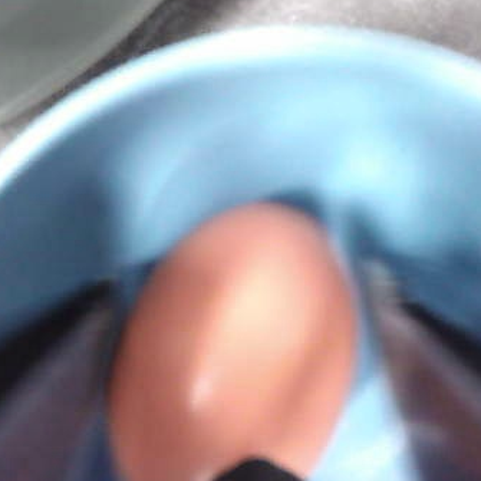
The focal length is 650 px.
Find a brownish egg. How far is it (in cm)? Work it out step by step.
Location: (236, 343)
Opposite edges: (234, 210), (234, 463)
Size in the image = 463 - 210 = 253 px
True size ~ 4.2 cm
Depth = focal length * true size / size in the image = 650 * 4.2 / 253 = 10.8 cm
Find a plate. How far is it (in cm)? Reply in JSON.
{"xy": [422, 185], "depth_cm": 12.1}
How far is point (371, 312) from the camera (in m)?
0.131
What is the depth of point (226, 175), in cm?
12.7
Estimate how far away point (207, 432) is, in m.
0.101
